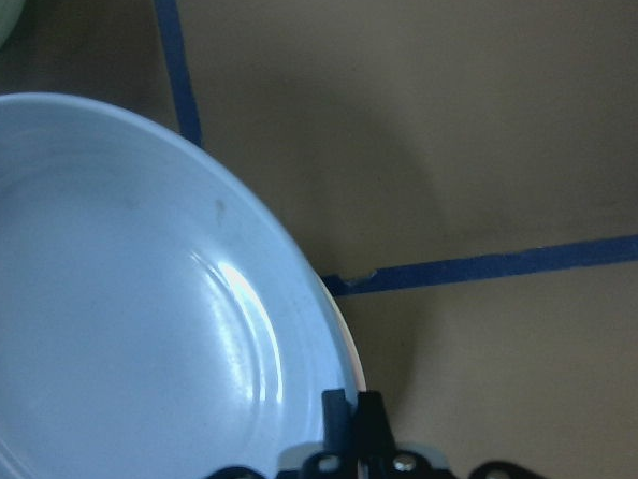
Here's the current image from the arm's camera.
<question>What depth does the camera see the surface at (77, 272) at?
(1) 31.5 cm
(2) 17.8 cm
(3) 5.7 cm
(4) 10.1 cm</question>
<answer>2</answer>
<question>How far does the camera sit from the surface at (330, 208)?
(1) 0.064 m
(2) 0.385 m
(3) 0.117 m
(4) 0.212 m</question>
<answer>4</answer>
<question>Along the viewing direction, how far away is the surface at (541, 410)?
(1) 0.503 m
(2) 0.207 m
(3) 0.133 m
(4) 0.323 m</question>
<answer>2</answer>
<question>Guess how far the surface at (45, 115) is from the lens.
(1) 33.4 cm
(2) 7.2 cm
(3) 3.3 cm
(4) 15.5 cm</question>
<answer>4</answer>
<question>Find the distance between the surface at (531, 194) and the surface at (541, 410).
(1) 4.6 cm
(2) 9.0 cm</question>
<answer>2</answer>
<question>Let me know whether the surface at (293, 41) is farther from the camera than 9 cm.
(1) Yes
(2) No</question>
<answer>1</answer>
